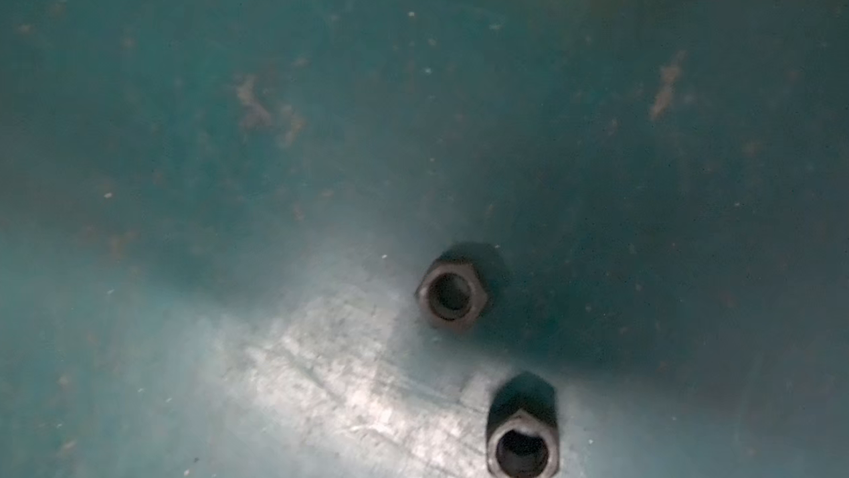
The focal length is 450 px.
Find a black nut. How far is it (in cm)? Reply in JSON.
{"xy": [451, 290], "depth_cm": 13.1}
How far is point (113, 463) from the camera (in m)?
0.148
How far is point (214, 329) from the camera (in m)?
0.140
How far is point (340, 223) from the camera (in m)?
0.133
